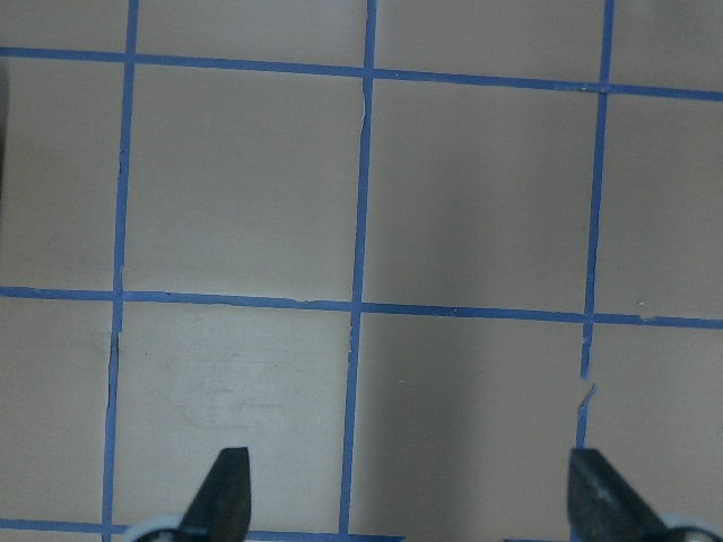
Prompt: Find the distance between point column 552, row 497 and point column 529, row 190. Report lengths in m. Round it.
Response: 0.32 metres

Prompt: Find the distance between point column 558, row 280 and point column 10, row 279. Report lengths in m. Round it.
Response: 0.56 metres

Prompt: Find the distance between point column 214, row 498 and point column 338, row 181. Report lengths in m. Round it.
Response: 0.44 metres

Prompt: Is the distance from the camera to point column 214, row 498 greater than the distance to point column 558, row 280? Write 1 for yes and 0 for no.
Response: 0

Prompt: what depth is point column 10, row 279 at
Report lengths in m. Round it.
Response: 0.52 metres

